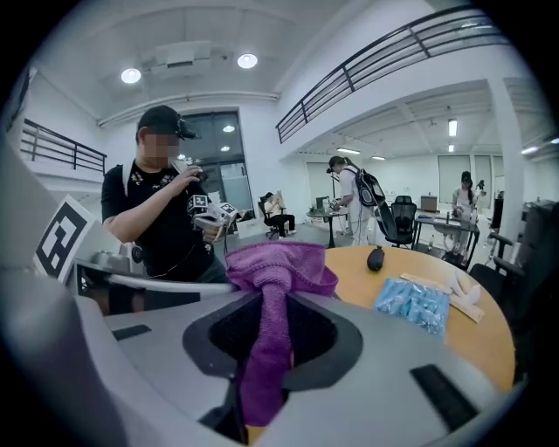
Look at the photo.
Tell me if the spot at pixel [239, 177] is nearer to the camera than 6 metres.
(A) Yes (B) No
Answer: A
From the camera's point of view, is the spot at pixel [290, 210] more than 2.2 metres away?
(A) Yes (B) No
Answer: A
How far from the camera would you say the spot at pixel [246, 175] is?
(A) 8.0 metres (B) 28.1 metres (C) 15.0 metres (D) 4.3 metres
Answer: D
